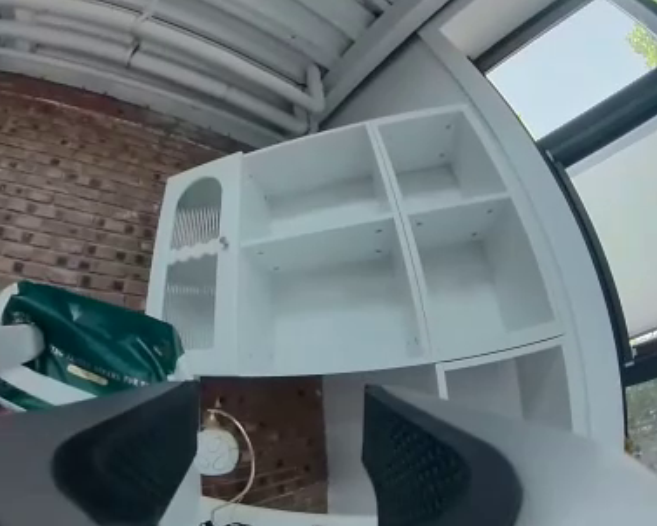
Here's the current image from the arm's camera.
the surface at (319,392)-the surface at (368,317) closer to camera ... the surface at (368,317)
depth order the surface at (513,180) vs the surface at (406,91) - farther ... the surface at (406,91)
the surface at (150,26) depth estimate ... 0.677 m
